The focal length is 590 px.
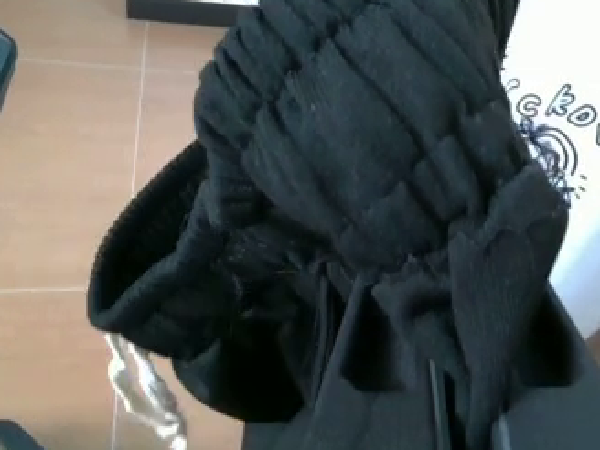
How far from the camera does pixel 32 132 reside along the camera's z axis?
1.675m

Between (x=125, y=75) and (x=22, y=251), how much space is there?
2.222 feet

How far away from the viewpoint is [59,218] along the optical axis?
1.504 meters

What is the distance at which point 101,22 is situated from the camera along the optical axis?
202.2cm

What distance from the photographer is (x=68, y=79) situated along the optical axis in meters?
1.827

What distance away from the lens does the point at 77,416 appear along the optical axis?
120.8 cm

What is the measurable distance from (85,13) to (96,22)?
0.209 feet

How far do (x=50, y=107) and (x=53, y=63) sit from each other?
19.9 cm

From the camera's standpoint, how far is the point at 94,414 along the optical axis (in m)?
1.214

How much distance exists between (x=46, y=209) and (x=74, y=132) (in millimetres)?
274

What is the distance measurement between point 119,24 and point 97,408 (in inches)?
51.44

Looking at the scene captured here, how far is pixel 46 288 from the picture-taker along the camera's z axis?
1383 millimetres

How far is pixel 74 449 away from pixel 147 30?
1.362m

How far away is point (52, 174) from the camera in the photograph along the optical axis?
158.9cm

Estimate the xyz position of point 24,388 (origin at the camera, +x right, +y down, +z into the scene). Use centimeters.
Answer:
(-52.5, 31.9, 123.1)

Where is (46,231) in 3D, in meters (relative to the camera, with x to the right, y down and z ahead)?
(-0.579, 0.016, 1.476)

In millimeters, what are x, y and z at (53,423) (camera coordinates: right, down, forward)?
(-458, 377, 1193)

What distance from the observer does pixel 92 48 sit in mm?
1933
